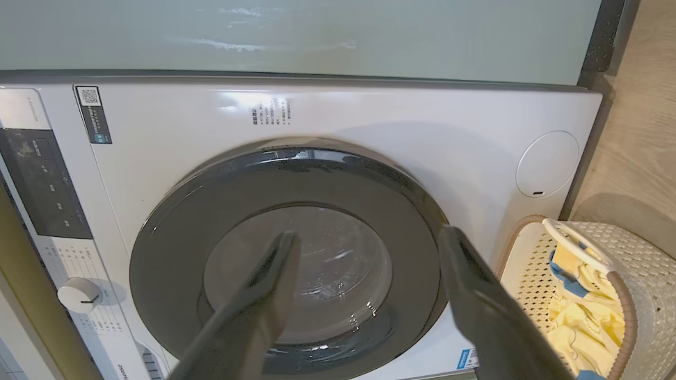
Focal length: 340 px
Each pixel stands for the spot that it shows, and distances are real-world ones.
**I want to know how far point (614,150) is from point (100,53).**
27.1 in.

**Depth reading at point (284,221)?**
20.0 in.

**From where this photo was taken, how far away is point (107,188)?**
17.9 in.

**Does point (100,53) fall at a range of less than 6 in from the camera? True or false?**
False.

**So how far is point (508,4) from point (284,221)?**
16.2 in.

**How far do you reckon point (107,188) is from point (370,287)?**
16.3 in.

